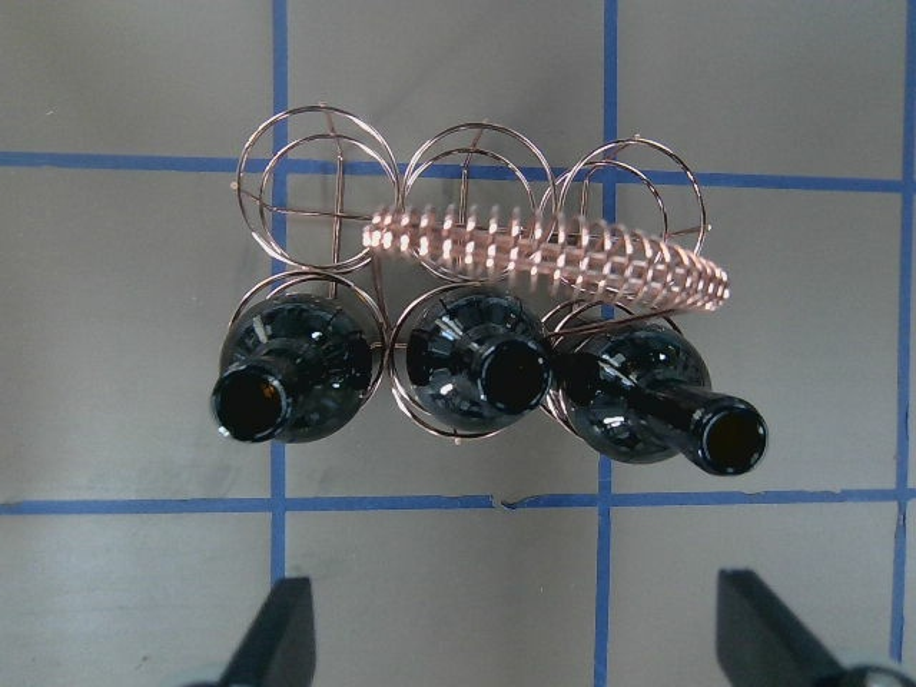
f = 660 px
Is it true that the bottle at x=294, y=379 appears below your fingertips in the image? No.
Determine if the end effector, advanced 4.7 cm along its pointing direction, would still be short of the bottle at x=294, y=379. yes
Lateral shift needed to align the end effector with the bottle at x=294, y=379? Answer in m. Roughly 0.068 m left.
